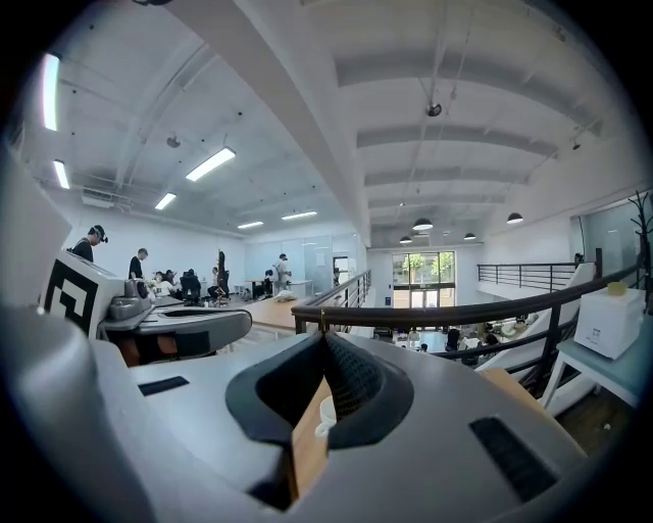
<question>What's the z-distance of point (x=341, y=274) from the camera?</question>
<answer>Somewhere near 5668 mm.</answer>
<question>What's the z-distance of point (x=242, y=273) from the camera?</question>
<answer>Somewhere near 6154 mm.</answer>
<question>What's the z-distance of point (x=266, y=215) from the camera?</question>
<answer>Somewhere near 5812 mm.</answer>
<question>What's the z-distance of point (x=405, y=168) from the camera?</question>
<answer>Somewhere near 3331 mm.</answer>
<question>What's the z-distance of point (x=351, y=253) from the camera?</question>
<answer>Somewhere near 5649 mm.</answer>
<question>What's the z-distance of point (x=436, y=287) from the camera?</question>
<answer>Somewhere near 5384 mm.</answer>
